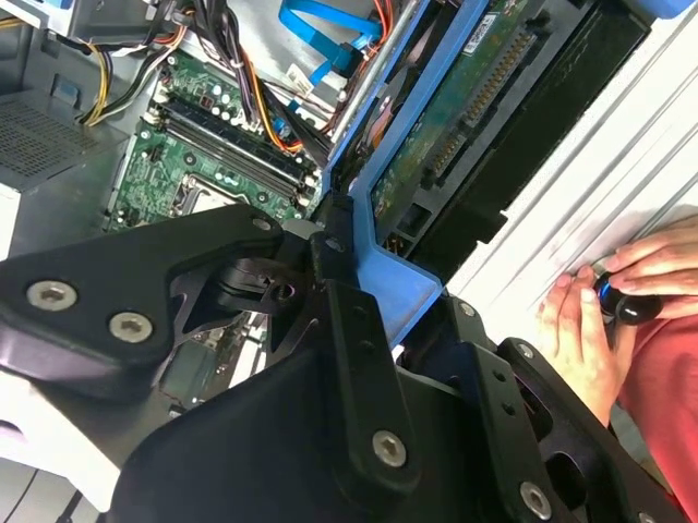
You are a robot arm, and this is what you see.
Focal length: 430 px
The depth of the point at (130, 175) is 16.3 in.
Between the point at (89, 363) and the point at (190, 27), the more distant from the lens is the point at (190, 27).
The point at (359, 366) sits 3.0 in from the camera.
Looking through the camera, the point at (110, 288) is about 2.8 in away.
